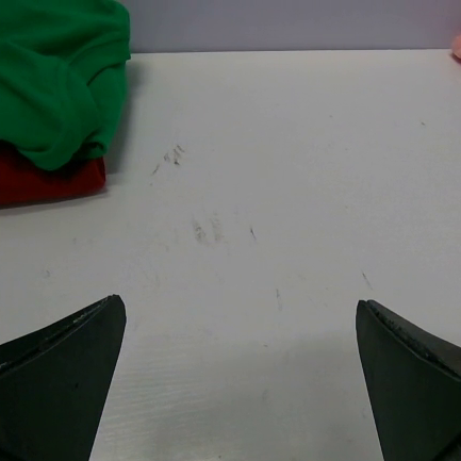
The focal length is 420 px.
Please find the distance between the bright green t-shirt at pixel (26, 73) and the gripper's fingertips.
=> Approx. 10.0in.
